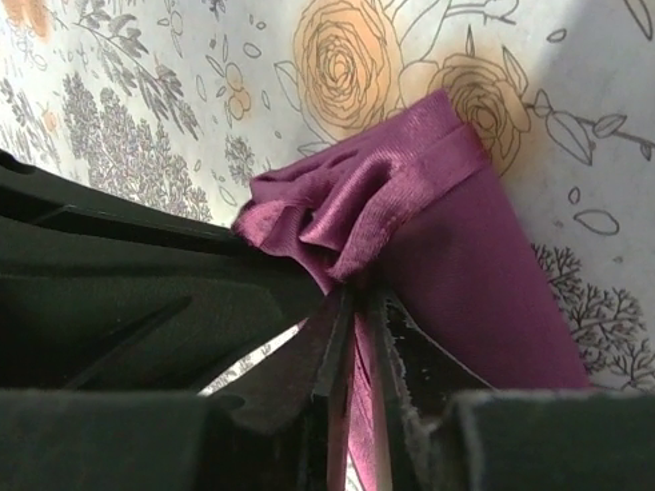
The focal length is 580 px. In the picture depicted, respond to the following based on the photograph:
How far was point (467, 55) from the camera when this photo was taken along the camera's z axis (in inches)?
4.54

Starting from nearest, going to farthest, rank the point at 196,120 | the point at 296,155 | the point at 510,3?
the point at 510,3 < the point at 296,155 < the point at 196,120

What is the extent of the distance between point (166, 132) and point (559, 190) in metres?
0.169

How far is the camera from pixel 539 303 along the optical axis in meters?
0.118

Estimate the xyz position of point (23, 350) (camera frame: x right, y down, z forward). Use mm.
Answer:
(-66, 23, 130)

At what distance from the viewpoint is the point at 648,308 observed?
0.338 ft

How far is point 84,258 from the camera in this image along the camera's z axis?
12.5cm

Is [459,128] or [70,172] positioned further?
[70,172]

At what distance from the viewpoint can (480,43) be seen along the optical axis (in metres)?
0.112

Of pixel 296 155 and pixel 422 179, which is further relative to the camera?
pixel 296 155

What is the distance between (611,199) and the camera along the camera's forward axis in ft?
0.334

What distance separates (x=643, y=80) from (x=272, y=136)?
0.364ft

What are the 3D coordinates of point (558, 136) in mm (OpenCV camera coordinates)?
(44, -21, 106)

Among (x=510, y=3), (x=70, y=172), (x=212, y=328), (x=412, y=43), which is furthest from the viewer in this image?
(x=70, y=172)

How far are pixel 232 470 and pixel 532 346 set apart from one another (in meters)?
0.091

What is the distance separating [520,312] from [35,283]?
101 millimetres

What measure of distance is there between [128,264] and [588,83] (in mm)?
101

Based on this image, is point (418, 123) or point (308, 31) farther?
point (308, 31)

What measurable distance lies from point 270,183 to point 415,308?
4.7 cm

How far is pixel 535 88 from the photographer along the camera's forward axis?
0.106 metres

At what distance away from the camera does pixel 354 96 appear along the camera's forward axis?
5.69 inches

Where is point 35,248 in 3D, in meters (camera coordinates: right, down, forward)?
(-0.059, 0.001, 0.121)

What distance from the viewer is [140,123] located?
248mm
